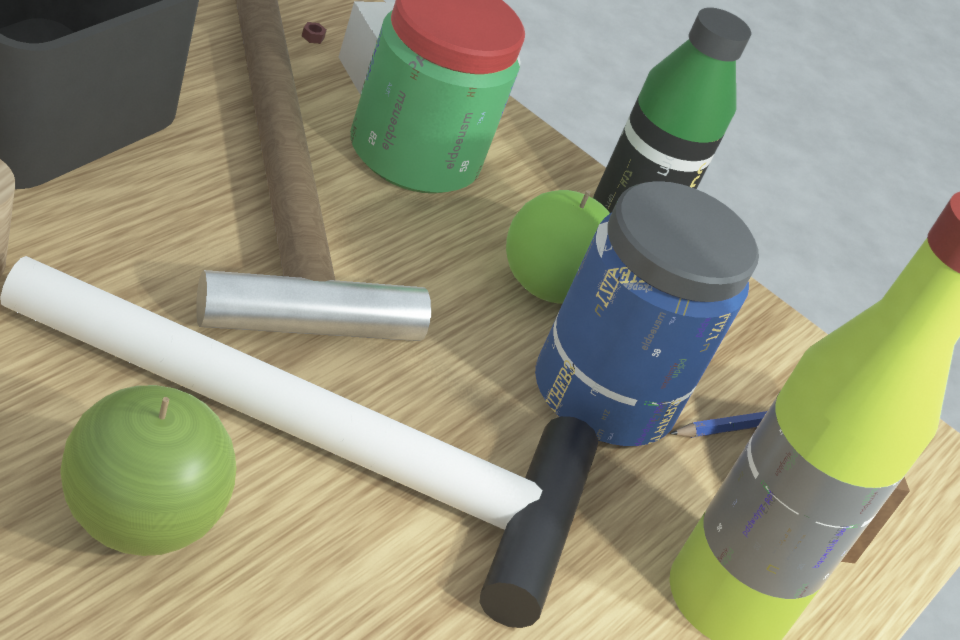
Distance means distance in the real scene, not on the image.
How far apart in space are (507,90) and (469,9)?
0.048m

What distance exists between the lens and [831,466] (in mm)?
581

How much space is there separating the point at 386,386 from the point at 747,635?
204 mm

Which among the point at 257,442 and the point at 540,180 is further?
the point at 540,180

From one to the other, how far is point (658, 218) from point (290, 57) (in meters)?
0.310

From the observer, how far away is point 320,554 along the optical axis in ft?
2.057

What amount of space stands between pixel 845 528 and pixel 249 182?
0.368 meters

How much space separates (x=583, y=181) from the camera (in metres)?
0.888

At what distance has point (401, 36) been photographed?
0.779 metres

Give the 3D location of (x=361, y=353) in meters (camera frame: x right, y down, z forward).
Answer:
(-0.058, 0.016, 0.723)

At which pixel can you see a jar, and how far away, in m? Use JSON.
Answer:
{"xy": [646, 312], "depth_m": 0.667}

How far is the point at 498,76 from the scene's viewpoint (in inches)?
31.06

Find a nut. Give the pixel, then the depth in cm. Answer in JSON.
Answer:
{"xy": [314, 32], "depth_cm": 90.5}

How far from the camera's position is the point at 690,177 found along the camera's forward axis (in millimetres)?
812

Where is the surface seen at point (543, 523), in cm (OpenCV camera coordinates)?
(2.8, 8.8, 64.2)

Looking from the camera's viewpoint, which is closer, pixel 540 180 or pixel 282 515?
pixel 282 515

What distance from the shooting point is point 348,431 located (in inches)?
25.72

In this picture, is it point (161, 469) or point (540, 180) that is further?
point (540, 180)

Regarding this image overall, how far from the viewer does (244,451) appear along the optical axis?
656mm
